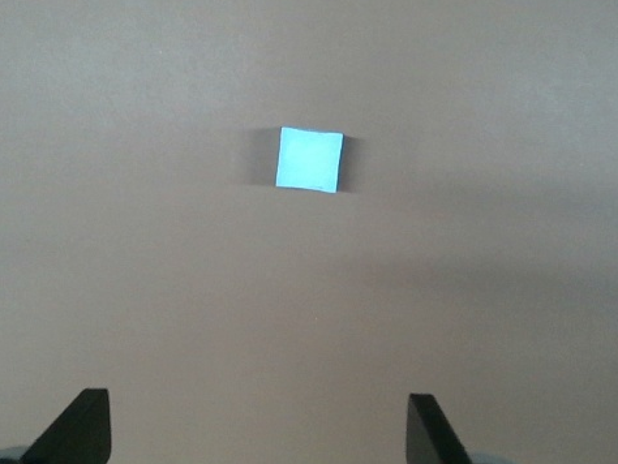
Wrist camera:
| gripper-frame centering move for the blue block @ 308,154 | 0.027 metres to the right, 0.108 metres up. |
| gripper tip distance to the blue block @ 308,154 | 0.365 metres. |
